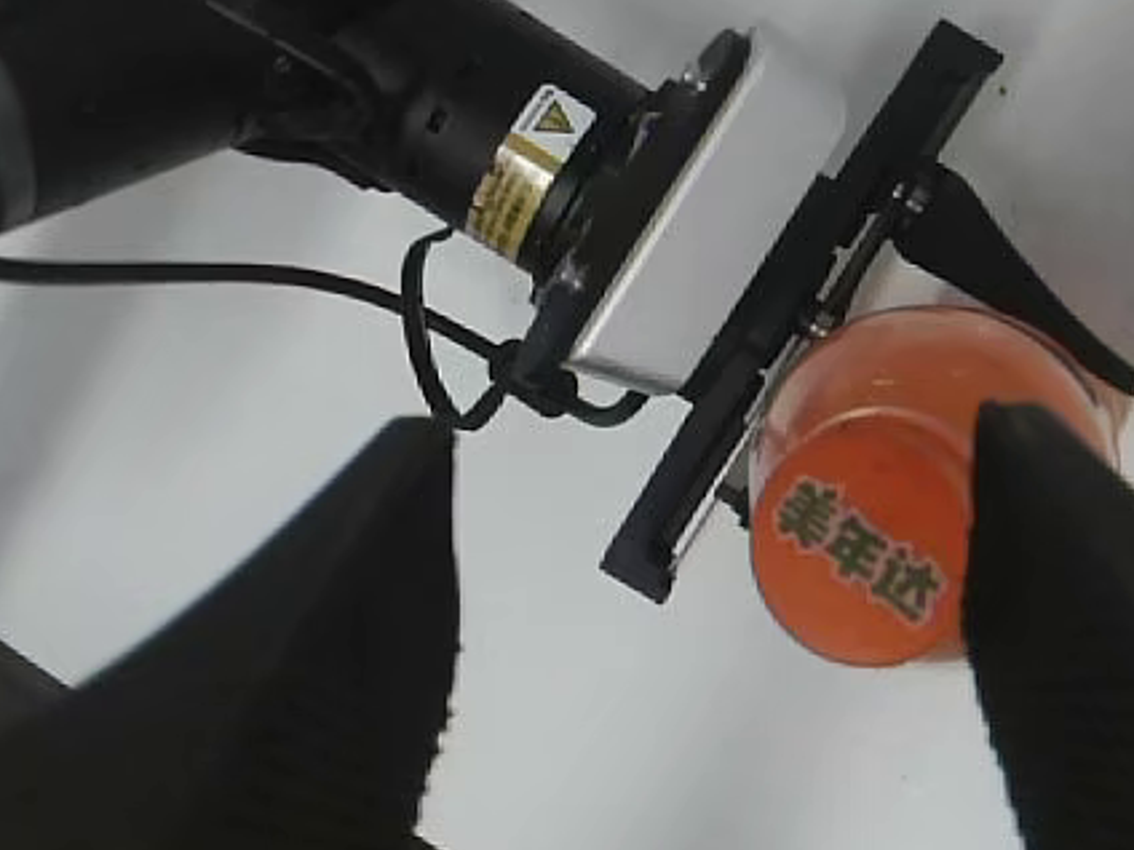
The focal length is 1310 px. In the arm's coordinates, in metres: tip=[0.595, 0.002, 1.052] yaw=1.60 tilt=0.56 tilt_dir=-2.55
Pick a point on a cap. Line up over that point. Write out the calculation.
Cap: pixel (870, 538)
Where the gripper would land: (876, 422)
Gap right in the image ≈ -0.002 m
Gap up in the image ≈ -0.018 m
Image right, in the arm's axes = (cos(yaw), sin(yaw)) = (cos(1.60), sin(1.60)) = (-0.029, 1.000)
Image up, in the arm's axes = (-sin(yaw), cos(yaw)) = (-1.000, -0.029)
Move = gap right × image right + gap up × image up = -0.002 × (-0.029, 1.000) + (-0.018) × (-1.000, -0.029) = (0.018, -0.001) m
Goal = tip + move = (0.595, 0.002) + (0.018, -0.001) = (0.613, 0.001) m
Distance to move = √(0.018² + (-0.001)²) = 0.018 m
Lined up to begin with (within 0.02 m)? 0.018 < 0.02, so yes
